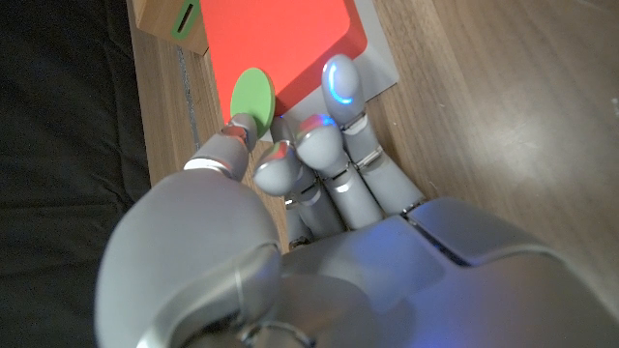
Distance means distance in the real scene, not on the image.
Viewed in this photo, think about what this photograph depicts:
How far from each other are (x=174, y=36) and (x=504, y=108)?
38.5 cm

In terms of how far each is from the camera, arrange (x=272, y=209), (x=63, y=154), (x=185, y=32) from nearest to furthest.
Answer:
1. (x=272, y=209)
2. (x=185, y=32)
3. (x=63, y=154)

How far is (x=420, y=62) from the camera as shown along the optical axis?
6.03 inches

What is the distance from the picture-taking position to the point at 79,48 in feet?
1.71

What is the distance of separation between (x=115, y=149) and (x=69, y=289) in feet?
0.92

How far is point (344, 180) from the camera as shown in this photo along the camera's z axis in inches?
3.66

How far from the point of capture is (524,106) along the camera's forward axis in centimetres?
12.1

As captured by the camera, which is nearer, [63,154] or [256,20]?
[256,20]

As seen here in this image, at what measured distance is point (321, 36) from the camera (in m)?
0.11

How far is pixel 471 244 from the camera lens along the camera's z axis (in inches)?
2.40

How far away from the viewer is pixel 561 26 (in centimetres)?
11.2

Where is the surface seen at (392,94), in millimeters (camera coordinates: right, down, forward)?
(68, -61, 166)

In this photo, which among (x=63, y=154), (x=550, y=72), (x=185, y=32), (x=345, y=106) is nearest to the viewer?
(x=345, y=106)

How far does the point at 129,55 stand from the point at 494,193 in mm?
824

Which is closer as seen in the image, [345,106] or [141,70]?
[345,106]

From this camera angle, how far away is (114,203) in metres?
0.49

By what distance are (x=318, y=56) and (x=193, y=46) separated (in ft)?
1.02

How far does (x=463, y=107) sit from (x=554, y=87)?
0.04 metres

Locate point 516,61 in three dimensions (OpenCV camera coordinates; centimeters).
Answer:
(12.1, -6.2, 12.3)

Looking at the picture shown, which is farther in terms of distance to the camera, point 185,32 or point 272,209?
point 185,32

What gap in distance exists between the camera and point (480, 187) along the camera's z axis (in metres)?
0.14

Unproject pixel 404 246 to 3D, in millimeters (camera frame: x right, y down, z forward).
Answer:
(31, 19, 68)

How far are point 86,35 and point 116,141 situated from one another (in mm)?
261
